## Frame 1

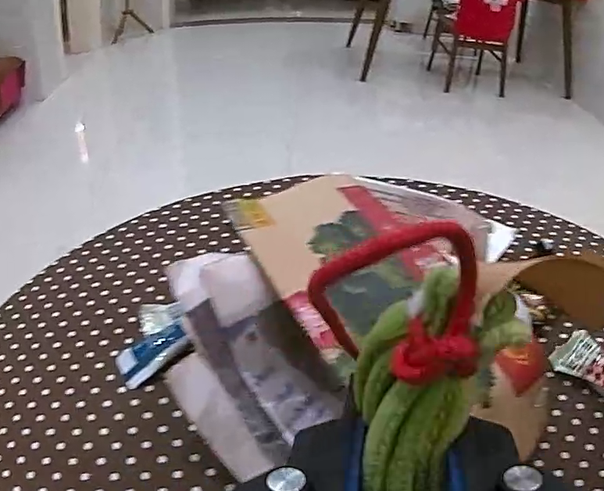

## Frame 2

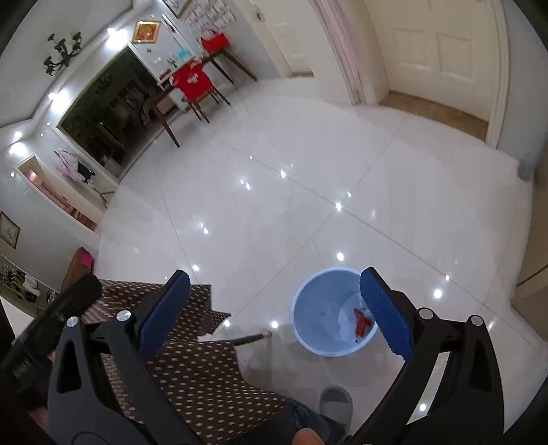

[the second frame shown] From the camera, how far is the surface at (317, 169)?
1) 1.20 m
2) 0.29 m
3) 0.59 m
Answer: 1
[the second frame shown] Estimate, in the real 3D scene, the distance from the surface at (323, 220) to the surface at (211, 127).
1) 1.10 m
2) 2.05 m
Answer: 2
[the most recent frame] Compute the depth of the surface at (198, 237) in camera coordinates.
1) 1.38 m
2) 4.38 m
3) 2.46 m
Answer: 1
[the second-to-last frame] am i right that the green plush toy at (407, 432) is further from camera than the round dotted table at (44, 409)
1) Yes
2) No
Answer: 2
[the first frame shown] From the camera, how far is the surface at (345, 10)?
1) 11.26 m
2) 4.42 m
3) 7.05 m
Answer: 2
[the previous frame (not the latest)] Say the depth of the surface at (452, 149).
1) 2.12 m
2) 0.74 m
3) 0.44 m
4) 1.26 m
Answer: 1
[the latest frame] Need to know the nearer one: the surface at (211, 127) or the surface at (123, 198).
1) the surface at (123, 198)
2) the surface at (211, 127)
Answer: 2
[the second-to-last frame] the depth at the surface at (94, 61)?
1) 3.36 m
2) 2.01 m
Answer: 1
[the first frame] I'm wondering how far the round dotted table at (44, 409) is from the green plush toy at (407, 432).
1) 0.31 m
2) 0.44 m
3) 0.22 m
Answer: 3
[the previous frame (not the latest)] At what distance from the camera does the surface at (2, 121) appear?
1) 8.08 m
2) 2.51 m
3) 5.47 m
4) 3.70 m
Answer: 2
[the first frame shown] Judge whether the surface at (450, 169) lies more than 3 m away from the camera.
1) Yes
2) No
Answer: 2
